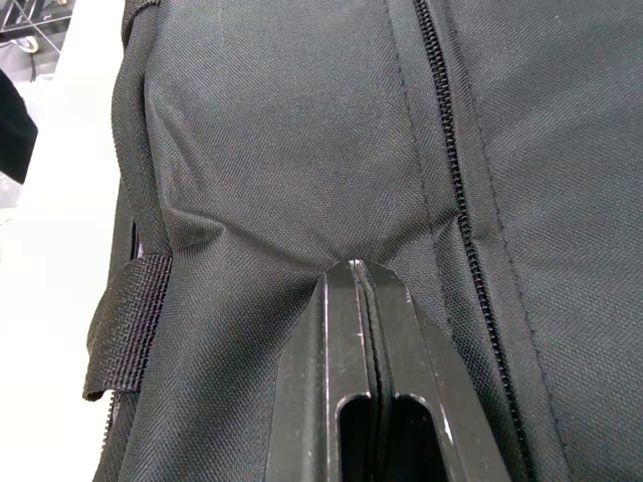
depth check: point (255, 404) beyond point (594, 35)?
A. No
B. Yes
A

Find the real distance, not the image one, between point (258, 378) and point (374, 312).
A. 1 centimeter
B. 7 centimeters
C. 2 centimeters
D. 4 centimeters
D

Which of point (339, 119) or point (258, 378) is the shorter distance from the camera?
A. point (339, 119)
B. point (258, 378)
B

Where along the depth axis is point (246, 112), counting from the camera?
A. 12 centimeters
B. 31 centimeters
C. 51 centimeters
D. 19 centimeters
A

